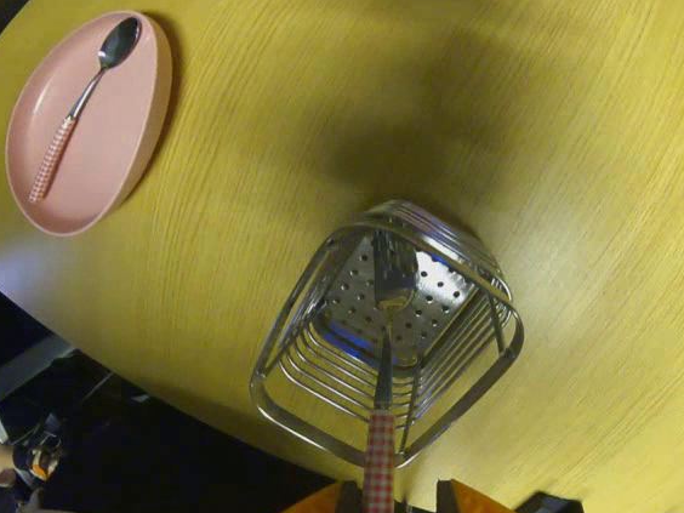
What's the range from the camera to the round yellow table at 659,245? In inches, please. Approx. 6.7in.
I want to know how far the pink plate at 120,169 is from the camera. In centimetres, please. Approx. 25.0cm.
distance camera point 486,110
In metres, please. Approx. 0.187m.
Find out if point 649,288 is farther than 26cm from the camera Nope.
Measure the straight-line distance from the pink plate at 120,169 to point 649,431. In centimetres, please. Approx. 43.4cm.
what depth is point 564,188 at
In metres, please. Approx. 0.183m.
